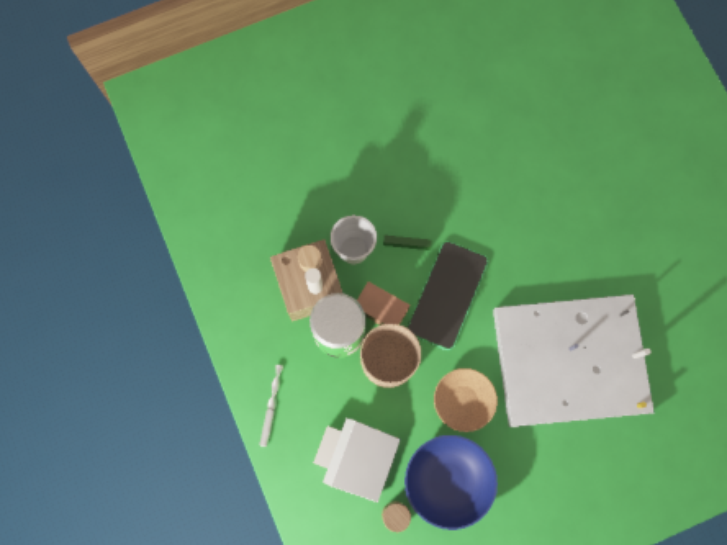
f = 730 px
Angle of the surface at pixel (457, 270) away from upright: 90°
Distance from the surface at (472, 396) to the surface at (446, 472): 11.3cm
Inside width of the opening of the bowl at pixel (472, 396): 8.6cm
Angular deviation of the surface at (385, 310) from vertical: 89°
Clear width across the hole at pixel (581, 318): 1.8cm
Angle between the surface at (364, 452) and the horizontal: 34°
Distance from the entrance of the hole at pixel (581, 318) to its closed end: 0.5cm
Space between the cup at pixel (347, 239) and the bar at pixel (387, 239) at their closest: 2.1cm
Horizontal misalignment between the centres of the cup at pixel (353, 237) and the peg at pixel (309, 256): 6.9cm
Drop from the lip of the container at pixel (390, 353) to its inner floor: 7.3cm
